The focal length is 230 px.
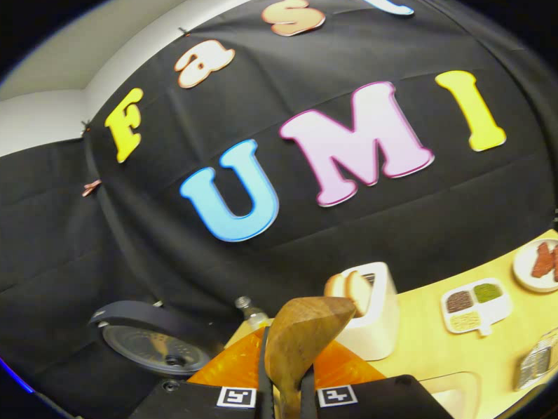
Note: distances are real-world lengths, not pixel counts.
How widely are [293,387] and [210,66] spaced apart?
896 mm

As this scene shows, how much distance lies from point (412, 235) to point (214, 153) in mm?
668

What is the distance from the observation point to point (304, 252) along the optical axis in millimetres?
664

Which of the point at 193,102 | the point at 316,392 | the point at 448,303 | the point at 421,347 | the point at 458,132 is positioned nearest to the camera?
the point at 316,392

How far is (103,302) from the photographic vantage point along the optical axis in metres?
0.813

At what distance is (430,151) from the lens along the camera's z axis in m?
0.505

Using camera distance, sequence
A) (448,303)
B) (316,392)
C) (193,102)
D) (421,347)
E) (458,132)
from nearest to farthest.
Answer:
(316,392), (421,347), (448,303), (458,132), (193,102)

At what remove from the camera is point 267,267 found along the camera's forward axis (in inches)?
27.95

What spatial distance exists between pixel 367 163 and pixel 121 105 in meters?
1.072

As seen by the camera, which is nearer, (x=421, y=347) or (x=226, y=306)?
(x=421, y=347)

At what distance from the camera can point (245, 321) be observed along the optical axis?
0.809 meters

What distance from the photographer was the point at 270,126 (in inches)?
24.09

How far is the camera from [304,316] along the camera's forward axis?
0.078 metres

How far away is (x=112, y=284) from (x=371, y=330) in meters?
1.271

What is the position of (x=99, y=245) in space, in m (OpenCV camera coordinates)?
(-0.968, 0.189, 0.902)

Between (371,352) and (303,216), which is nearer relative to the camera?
(371,352)

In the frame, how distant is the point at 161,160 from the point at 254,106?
0.414 meters

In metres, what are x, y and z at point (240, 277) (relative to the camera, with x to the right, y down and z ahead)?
(-0.136, 0.270, 0.751)

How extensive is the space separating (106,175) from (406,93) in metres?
1.251

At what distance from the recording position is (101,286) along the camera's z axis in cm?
86.5

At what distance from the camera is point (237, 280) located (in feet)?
2.486

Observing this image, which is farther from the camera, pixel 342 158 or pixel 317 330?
pixel 342 158

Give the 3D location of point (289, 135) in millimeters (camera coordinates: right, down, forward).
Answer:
(30, -237, 598)
